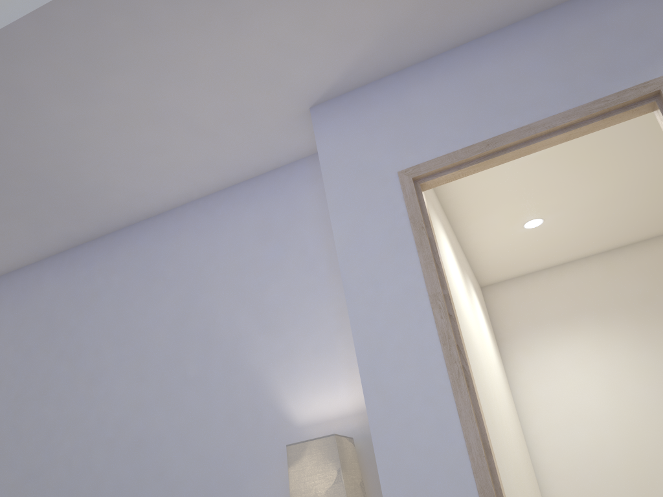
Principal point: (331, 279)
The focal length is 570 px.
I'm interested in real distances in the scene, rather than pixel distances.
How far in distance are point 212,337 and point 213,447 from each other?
480 millimetres

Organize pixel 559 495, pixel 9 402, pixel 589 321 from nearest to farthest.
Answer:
pixel 9 402 → pixel 559 495 → pixel 589 321

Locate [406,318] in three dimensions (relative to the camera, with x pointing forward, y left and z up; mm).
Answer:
(1947, -256, -132)

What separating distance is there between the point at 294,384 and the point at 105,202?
4.29ft

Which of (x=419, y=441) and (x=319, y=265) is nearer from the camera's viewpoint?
(x=419, y=441)

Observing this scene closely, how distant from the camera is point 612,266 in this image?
14.5 ft

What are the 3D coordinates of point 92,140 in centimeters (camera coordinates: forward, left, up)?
(237, 98, 57)

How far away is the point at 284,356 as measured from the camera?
2413 millimetres

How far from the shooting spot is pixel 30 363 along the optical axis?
116 inches

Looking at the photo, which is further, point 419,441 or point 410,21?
point 410,21

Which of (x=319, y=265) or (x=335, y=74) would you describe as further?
(x=319, y=265)

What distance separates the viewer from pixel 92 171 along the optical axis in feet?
8.35

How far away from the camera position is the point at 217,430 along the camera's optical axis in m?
2.42

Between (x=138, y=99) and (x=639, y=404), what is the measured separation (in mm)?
3796

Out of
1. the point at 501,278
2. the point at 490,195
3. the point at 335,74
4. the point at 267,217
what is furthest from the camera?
the point at 501,278

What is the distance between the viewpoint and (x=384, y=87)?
229cm

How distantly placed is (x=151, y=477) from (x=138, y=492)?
9 centimetres

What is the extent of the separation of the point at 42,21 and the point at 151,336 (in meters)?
1.41

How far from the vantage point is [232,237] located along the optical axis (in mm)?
2717

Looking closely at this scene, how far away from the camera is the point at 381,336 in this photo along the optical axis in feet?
6.43

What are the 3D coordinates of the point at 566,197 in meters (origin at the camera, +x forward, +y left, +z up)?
(3.52, -1.44, 0.50)

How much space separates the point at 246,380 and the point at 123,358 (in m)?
0.69

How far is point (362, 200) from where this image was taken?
7.09 feet
